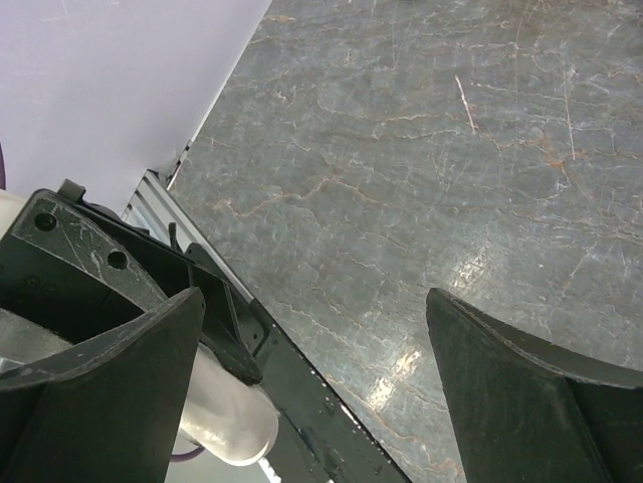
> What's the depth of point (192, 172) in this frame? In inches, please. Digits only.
24.5
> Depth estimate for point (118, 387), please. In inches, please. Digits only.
3.4
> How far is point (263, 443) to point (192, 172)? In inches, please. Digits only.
21.4
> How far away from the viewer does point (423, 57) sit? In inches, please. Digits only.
16.6
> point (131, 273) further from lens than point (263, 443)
yes
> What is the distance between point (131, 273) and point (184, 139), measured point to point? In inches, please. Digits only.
23.0
